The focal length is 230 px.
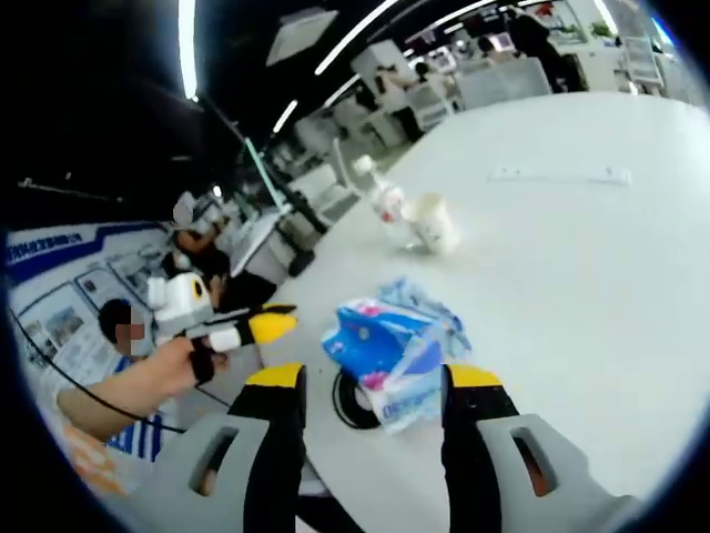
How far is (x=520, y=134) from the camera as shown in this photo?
44.7 centimetres

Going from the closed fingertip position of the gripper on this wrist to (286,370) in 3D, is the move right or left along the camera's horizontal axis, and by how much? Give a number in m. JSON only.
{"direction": "left", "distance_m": 0.048}

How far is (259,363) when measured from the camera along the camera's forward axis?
1.457 ft

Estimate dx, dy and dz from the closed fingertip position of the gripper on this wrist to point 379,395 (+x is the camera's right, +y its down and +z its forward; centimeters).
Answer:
(0.0, 7.4, 6.9)

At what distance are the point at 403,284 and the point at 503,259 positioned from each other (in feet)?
0.473

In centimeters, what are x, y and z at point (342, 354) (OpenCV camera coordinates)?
(-3.1, 11.5, 26.7)

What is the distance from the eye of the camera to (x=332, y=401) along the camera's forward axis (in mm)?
278

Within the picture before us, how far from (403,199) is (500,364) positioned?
11.07 inches

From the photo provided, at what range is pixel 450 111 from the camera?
2.210m

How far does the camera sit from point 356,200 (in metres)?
1.645

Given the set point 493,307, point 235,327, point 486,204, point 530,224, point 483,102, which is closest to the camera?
point 235,327

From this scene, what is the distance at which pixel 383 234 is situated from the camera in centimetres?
50.9

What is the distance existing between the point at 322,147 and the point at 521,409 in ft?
15.924

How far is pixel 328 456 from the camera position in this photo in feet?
0.695

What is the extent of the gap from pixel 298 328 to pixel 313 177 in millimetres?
1927

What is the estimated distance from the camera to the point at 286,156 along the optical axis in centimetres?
414.1

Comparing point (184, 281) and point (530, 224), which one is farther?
point (530, 224)

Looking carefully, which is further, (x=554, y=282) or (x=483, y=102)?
(x=483, y=102)

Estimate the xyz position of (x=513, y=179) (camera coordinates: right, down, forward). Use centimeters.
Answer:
(27.4, -15.2, 36.4)

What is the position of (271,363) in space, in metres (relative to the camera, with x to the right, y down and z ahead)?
(-0.197, 0.212, 0.418)

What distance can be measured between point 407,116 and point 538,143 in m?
3.174

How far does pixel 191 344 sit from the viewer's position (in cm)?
19.7

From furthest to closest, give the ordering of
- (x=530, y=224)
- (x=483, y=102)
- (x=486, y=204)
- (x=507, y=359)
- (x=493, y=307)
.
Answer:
(x=483, y=102) > (x=486, y=204) > (x=530, y=224) > (x=493, y=307) > (x=507, y=359)

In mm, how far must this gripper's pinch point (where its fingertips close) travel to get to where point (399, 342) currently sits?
103

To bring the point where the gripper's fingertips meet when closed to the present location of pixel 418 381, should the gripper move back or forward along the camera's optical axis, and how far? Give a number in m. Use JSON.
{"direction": "forward", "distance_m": 0.077}

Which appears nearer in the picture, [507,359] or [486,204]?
[507,359]

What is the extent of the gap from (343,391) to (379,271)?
221mm
